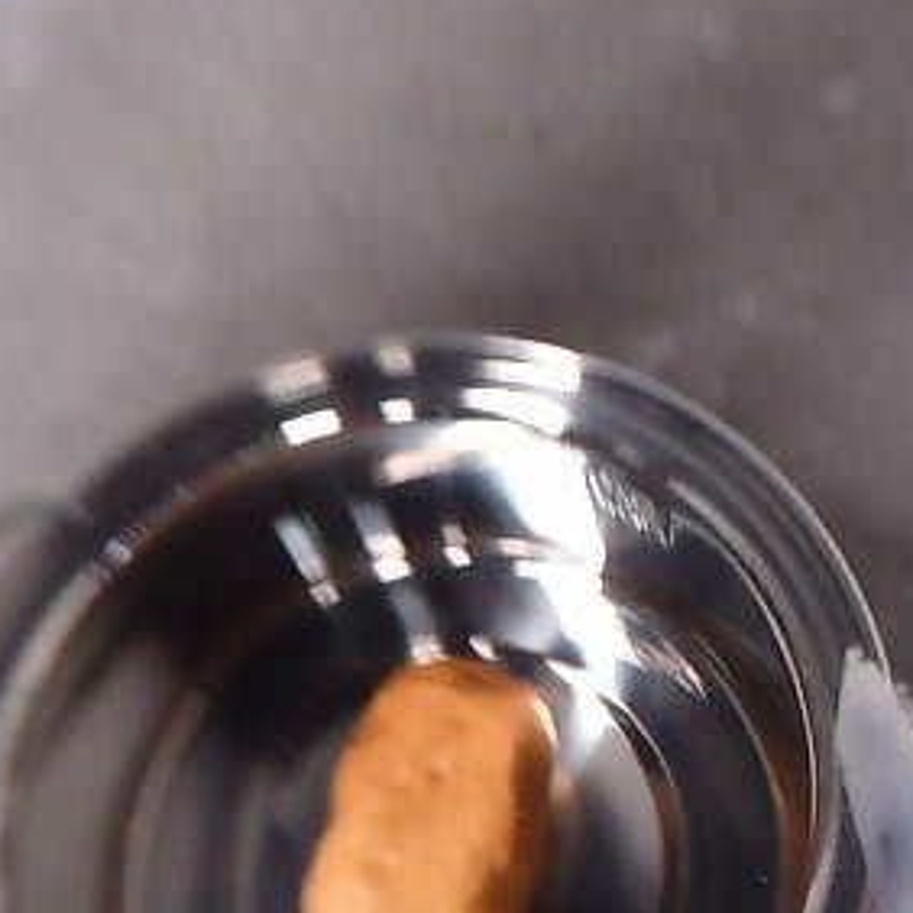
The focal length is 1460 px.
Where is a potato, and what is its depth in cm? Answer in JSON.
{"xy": [432, 853], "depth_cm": 36.1}
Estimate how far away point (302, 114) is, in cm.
66.8
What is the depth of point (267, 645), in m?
0.447
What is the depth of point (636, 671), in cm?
42.4
